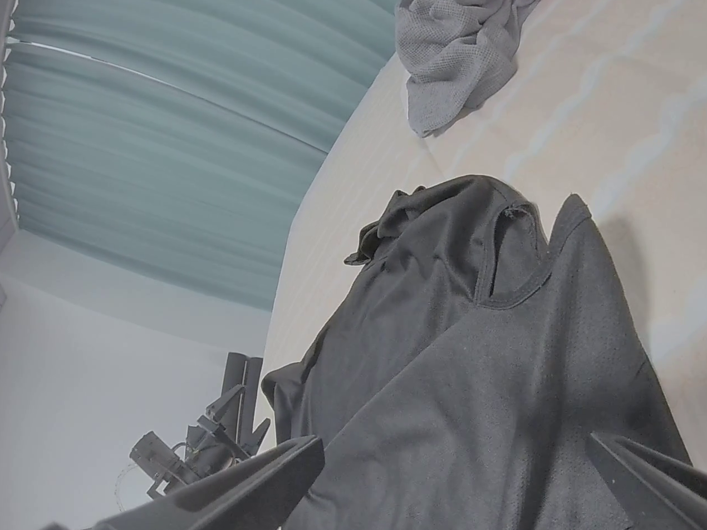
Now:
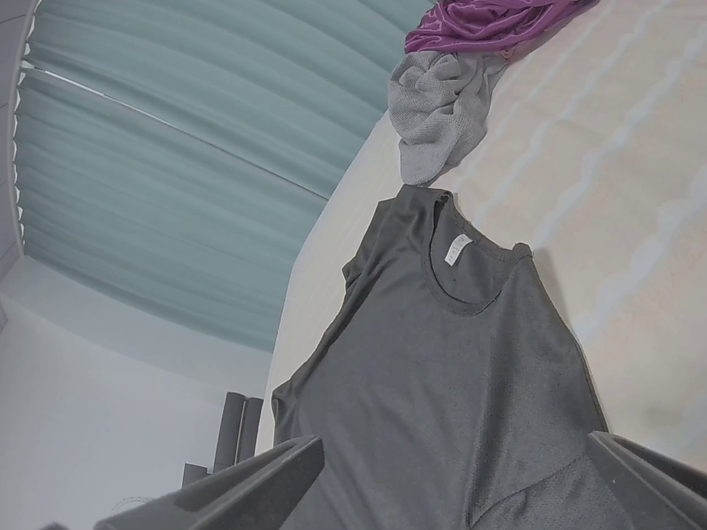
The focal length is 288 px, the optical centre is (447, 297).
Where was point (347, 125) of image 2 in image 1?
[349, 73]
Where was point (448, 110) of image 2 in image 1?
[471, 40]
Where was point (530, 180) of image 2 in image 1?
[583, 127]
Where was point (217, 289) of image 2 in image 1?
[215, 249]
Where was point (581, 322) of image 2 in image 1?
[664, 331]
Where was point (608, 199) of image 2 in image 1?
[701, 162]
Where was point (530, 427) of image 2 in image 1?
[584, 465]
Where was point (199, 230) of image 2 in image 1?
[194, 189]
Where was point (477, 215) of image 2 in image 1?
[508, 168]
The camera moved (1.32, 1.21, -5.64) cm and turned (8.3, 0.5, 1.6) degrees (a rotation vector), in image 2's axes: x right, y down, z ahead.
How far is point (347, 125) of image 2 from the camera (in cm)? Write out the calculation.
Match in image 1: (349, 73)
Lens distortion: too large to triangulate
Depth ≈ 133.4 cm
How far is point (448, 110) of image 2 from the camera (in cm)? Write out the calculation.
Match in image 1: (471, 40)
Lens distortion: too large to triangulate
Depth ≈ 32.3 cm
